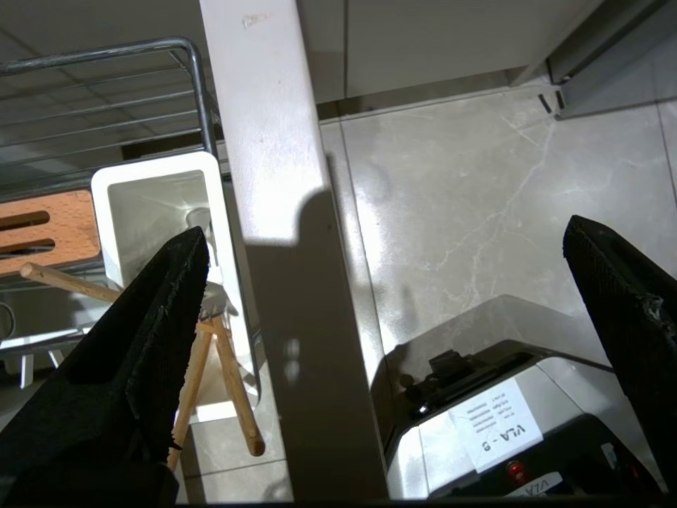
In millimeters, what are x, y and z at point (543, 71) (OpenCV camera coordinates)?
(386, -343, 851)

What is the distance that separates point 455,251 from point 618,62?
0.395m

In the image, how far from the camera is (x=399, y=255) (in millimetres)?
869

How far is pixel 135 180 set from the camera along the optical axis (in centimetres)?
29.4

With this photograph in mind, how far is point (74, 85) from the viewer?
497 millimetres

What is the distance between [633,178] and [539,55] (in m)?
0.320

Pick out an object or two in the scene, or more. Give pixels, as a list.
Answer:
- spoon (214, 300)

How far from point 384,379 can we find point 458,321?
0.177m

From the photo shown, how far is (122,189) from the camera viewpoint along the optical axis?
29.6 cm

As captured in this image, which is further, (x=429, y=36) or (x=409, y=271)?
(x=409, y=271)

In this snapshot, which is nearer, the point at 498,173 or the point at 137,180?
the point at 137,180

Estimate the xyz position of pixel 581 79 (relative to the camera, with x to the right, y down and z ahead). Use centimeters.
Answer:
(40.3, -28.9, 74.6)

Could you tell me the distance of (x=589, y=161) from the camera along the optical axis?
85.9 centimetres

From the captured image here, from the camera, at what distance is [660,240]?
2.711 feet

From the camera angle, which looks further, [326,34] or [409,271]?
[409,271]

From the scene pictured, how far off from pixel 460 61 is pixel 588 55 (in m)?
0.205

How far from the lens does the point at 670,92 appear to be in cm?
76.3

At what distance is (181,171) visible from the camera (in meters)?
0.313
